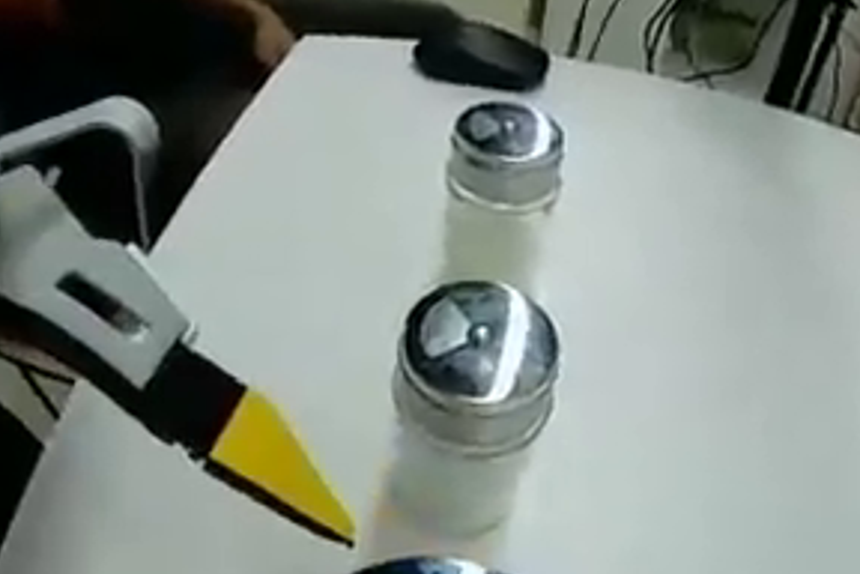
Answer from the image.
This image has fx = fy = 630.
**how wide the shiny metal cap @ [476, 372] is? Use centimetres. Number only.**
4.2

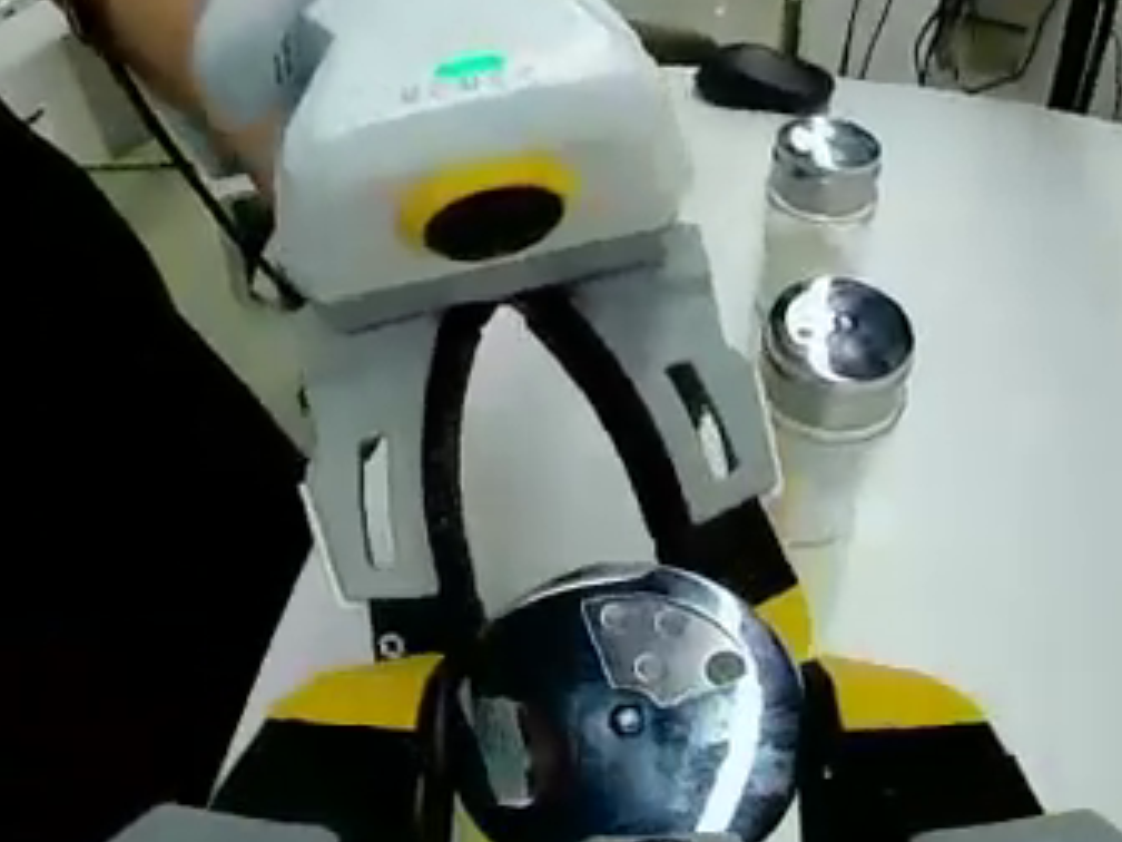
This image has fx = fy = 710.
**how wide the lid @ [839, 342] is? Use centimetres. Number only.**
4.1

